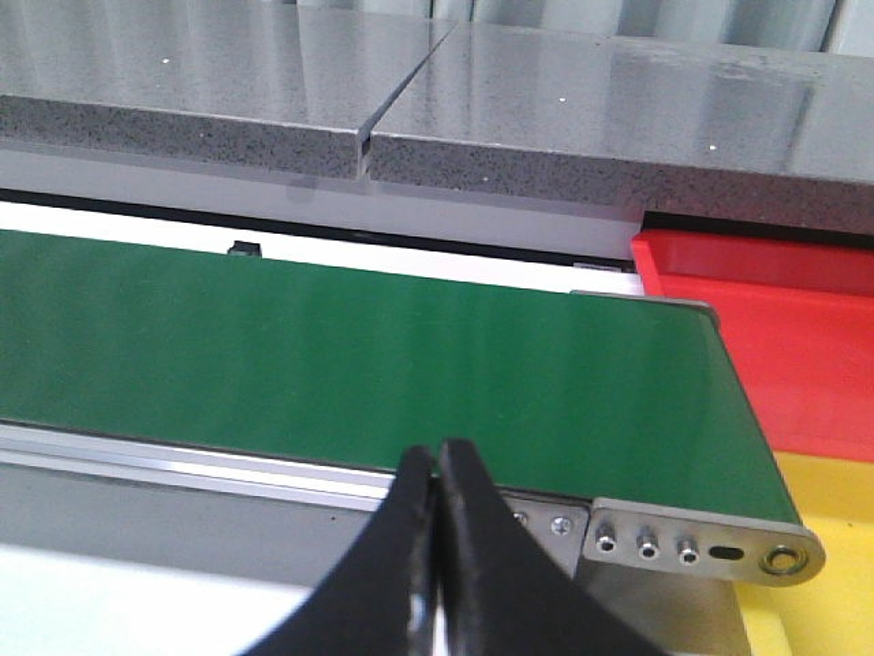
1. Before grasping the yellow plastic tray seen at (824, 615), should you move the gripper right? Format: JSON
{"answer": true}
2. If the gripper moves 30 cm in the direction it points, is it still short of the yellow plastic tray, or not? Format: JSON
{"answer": false}
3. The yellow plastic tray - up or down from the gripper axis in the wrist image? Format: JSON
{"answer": "down"}
